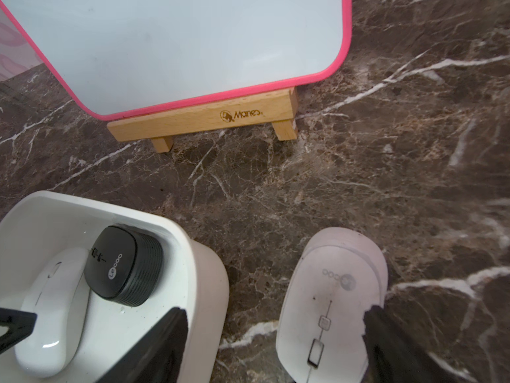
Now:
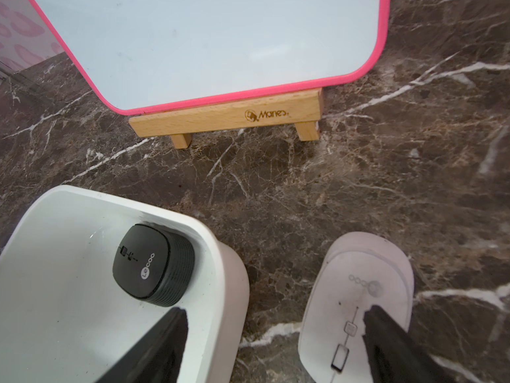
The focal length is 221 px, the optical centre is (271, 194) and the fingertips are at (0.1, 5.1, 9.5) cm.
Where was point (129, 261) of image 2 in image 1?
[98, 262]
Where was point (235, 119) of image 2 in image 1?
[212, 120]
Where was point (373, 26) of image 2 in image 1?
[337, 25]
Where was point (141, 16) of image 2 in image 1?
[113, 21]
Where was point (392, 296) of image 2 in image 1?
[365, 288]
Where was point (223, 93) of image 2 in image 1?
[198, 95]
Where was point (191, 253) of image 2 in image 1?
[159, 252]
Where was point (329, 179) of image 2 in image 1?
[307, 177]
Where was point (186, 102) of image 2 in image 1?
[164, 106]
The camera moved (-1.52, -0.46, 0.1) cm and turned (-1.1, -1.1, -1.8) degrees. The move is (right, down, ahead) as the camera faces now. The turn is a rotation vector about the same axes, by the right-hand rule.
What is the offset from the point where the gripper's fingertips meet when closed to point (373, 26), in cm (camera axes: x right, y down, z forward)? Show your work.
Match in image 1: (337, 25)
Lens distortion: small
Without the rotation = (337, 25) rotated by (1.1, 1.1, 1.8) degrees = (348, 19)
Parallax in x = 348 - 373 = -25 px
Pixels from centre = 348 - 271 = 77 px
Depth = (focal length · move right - pixels from centre · move ahead) / parallax = (221 · (-1.52) - 77 · 0.1) / (-25) = (-335.92 - 7.7) / (-25) = -343.62 / (-25) = 13.7 cm
Right of the camera ≈ 6.4 cm
Down from the camera ≈ -9.7 cm
Offset = (right, down, depth) - fingertips = (6.4, -9.7, 13.7) - (0.1, 5.1, 9.5) = (6.3, -14.8, 4.2) cm
Between the fingers? no
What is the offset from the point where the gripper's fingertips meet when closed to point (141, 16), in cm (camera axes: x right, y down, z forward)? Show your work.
Match in image 1: (113, 21)
Lens distortion: small
Without the rotation = (113, 21) rotated by (1.1, 1.1, 1.8) degrees = (123, 12)
Parallax in x = 123 - 141 = -18 px
Pixels from centre = 123 - 271 = -148 px
Depth = (focal length · move right - pixels from centre · move ahead) / parallax = (221 · (-1.52) - (-148) · 0.1) / (-18) = (-335.92 - (-14.8)) / (-18) = -321.12 / (-18) = 17.8 cm
Right of the camera ≈ -10.5 cm
Down from the camera ≈ -13.3 cm
Offset = (right, down, depth) - fingertips = (-10.5, -13.3, 17.8) - (0.1, 5.1, 9.5) = (-10.6, -18.4, 8.3) cm
Between the fingers? no
